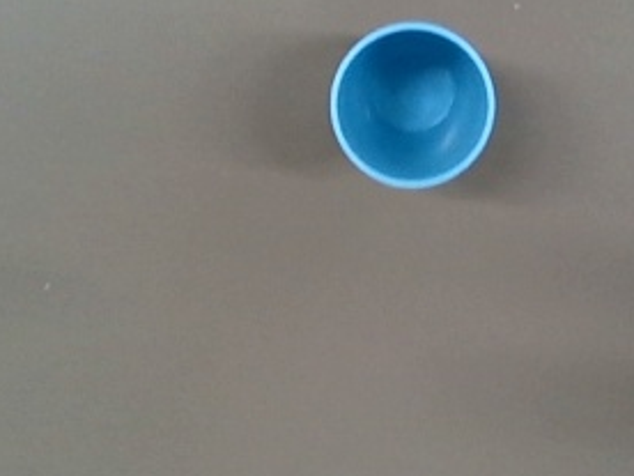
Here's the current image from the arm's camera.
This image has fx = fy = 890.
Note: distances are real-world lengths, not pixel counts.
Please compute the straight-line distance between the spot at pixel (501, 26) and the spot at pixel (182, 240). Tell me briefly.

It's about 23 cm.

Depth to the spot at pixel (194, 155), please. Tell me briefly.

It's roughly 55 cm from the lens.

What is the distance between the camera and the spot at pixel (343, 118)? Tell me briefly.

Approximately 44 cm.

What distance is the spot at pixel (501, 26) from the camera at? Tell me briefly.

About 51 cm from the camera.

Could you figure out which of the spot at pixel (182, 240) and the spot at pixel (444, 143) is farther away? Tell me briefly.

The spot at pixel (182, 240).

